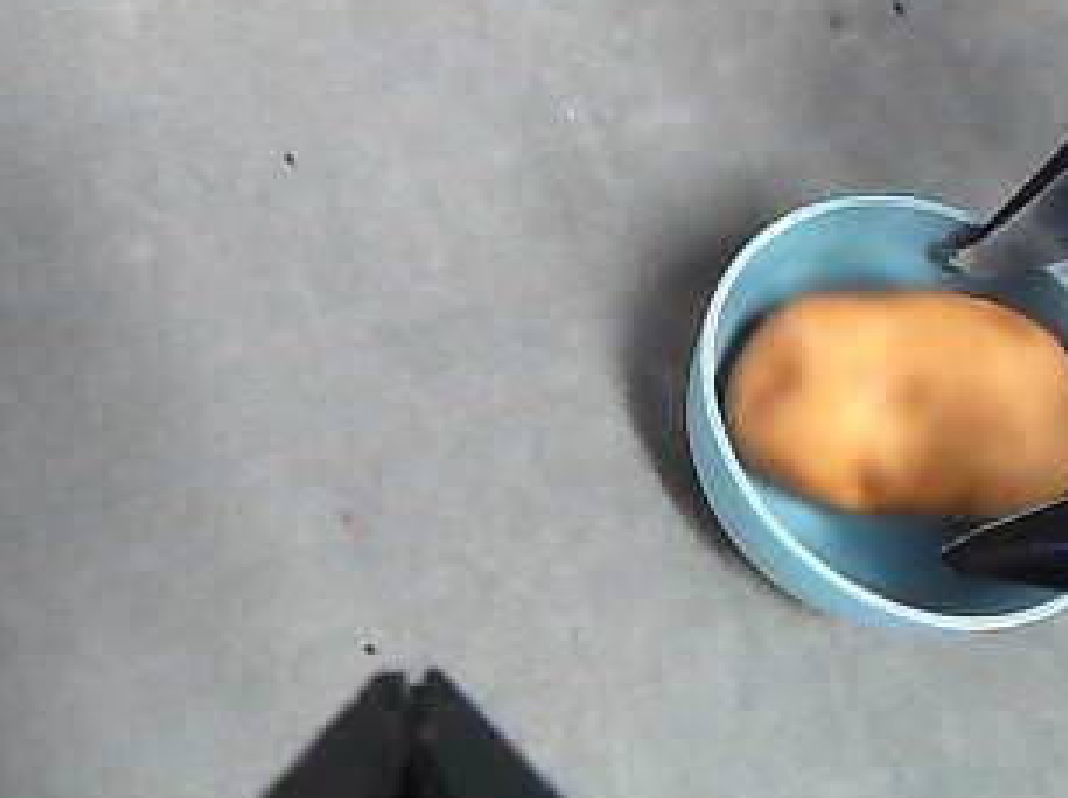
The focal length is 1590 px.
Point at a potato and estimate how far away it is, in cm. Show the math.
Location: (866, 400)
Edges: (908, 292), (908, 512)
Span in the image = 512 - 292 = 220 px
True span ≈ 5.9 cm
Depth = focal length × true span / span in the image = 1590 × 5.9 / 220 = 42.6 cm
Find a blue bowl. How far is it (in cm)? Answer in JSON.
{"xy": [866, 568], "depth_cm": 42.7}
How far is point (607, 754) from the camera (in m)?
0.41
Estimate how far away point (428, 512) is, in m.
0.43
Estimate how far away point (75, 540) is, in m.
0.41
